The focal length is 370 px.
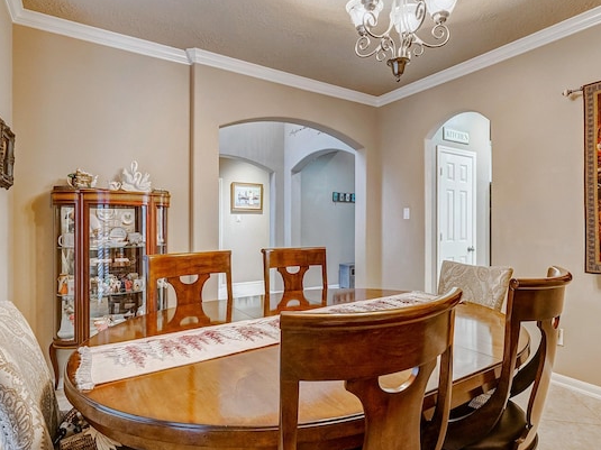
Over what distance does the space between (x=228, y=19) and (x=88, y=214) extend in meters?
1.65

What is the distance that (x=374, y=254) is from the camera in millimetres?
4290

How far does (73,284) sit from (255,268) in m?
4.35

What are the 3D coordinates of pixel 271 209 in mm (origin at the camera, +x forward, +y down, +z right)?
(6773, -284, -517)

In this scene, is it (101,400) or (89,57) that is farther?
(89,57)

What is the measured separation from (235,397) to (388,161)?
11.9 ft

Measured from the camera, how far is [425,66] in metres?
3.34

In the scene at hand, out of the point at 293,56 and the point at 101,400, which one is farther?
the point at 293,56

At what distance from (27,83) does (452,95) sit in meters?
3.41

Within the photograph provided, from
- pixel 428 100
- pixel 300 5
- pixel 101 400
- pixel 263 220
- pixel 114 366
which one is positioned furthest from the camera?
pixel 263 220

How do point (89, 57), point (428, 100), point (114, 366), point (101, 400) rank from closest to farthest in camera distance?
point (101, 400) < point (114, 366) < point (89, 57) < point (428, 100)

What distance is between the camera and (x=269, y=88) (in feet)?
11.7

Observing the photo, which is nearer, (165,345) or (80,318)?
(165,345)

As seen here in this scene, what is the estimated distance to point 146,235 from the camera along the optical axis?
2.80 m

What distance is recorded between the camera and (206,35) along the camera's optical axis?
288 centimetres

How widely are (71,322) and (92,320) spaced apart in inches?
5.5

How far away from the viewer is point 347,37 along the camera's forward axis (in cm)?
285

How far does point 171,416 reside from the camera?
0.87m

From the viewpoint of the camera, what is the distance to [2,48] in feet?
7.64

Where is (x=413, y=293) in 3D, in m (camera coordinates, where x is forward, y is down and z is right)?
(2.19, 0.41, 0.68)

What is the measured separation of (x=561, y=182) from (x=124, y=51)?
3.46 meters

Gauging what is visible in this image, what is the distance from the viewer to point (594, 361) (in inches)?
96.5

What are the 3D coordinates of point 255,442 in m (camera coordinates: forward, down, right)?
(0.81, 0.47, -0.10)
